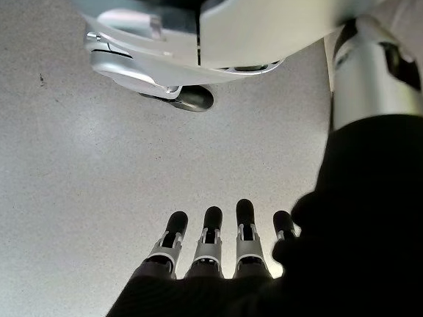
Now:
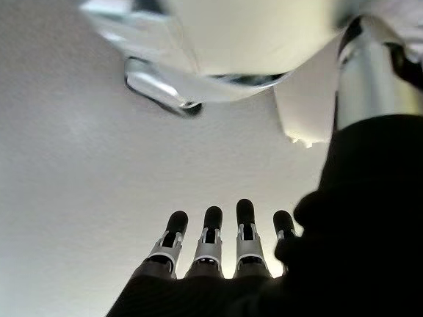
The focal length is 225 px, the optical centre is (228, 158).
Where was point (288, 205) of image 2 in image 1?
hidden
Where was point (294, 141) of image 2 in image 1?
hidden
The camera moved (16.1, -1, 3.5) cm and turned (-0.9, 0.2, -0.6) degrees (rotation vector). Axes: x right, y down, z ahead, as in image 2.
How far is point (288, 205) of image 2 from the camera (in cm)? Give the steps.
In image 1: hidden, so can't triangulate
Depth by eye: about 62.7 cm
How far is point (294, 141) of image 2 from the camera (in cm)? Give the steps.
In image 1: hidden, so can't triangulate
Depth by eye: about 57.8 cm
